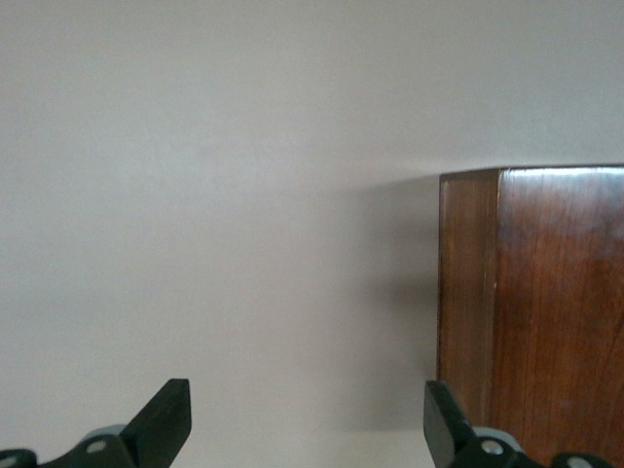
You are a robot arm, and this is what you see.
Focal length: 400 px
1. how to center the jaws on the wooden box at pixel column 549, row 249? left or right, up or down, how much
Right: 221 mm, up: 45 mm.
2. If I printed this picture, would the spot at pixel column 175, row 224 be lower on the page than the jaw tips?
No.
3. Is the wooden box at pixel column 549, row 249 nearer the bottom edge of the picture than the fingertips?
No.
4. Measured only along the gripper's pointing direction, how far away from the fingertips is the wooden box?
Approx. 226 mm.
